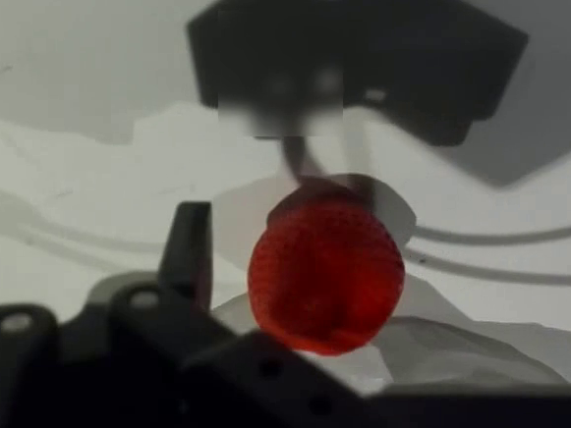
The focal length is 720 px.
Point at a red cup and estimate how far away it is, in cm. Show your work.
Position in the image: (326, 276)
Edge pixels: (261, 234), (392, 312)
Apparent span = √((392 − 261)² + (312 − 234)²) = 152 px
Physical span ≈ 4.3 cm
Distance = focal length × physical span ÷ apparent span = 720 × 4.3 ÷ 152 = 20.4 cm
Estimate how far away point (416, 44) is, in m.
0.19
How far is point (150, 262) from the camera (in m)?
0.24
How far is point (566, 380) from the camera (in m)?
0.30
